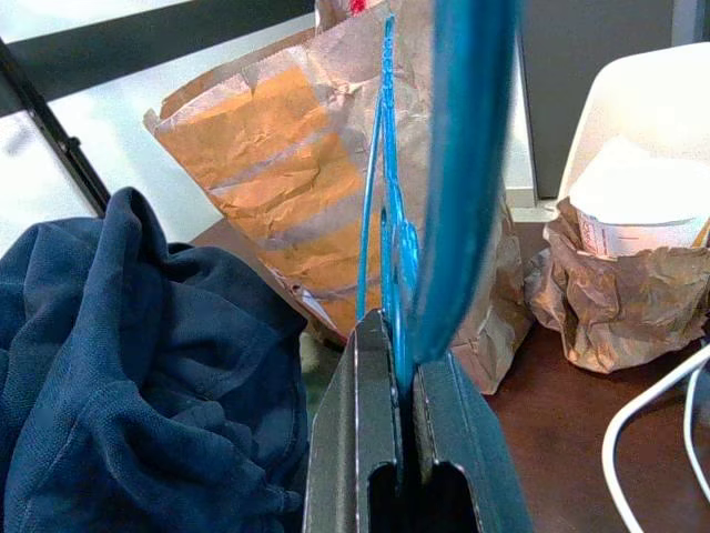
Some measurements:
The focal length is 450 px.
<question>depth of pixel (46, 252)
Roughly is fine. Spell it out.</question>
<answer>eleven inches</answer>
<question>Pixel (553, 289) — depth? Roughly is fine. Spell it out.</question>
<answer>thirteen inches</answer>
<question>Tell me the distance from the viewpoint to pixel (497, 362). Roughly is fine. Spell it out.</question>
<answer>thirteen inches</answer>
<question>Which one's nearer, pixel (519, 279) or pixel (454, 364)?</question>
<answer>pixel (454, 364)</answer>
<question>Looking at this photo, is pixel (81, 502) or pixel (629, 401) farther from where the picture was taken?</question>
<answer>pixel (629, 401)</answer>
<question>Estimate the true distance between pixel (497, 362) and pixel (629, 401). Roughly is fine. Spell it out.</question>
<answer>three inches</answer>
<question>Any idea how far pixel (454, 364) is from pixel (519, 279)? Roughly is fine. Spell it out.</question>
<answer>eleven inches</answer>
